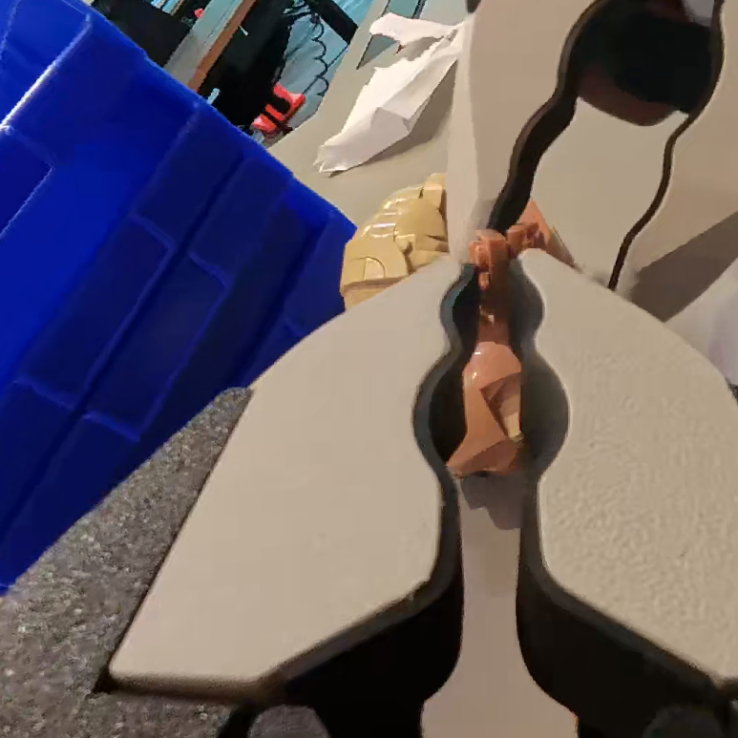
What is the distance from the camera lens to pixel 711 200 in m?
0.135

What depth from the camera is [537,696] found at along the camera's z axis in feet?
0.689

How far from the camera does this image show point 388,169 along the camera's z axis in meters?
0.506

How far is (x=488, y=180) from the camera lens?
0.151 meters

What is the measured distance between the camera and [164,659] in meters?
0.070

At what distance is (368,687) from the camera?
0.237 feet

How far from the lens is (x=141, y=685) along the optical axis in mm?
69
